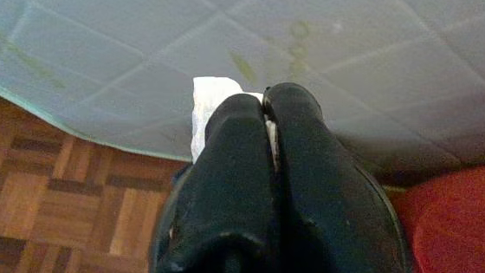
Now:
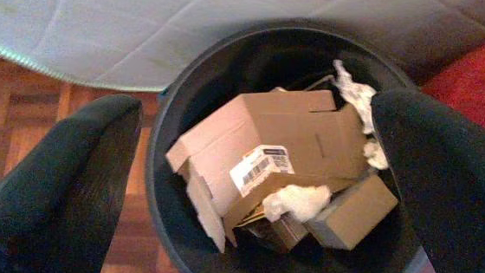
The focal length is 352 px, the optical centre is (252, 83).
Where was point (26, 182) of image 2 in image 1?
on the gripper
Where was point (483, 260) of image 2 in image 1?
on the gripper
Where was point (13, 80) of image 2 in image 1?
[19, 123]
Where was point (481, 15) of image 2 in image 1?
[450, 147]
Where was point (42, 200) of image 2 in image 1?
on the gripper
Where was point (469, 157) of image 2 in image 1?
on the gripper
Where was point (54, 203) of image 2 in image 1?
on the gripper
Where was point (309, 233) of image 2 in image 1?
out of view
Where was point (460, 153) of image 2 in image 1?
on the gripper
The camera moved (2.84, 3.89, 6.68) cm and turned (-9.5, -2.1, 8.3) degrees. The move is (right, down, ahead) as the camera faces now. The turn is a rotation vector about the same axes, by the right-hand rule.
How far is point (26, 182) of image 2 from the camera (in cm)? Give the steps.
Same point in image 1: it moves with the camera, so can't triangulate
Estimated depth ≈ 5.8 cm
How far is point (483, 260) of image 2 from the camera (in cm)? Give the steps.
Same point in image 1: it moves with the camera, so can't triangulate
Estimated depth ≈ 6.2 cm
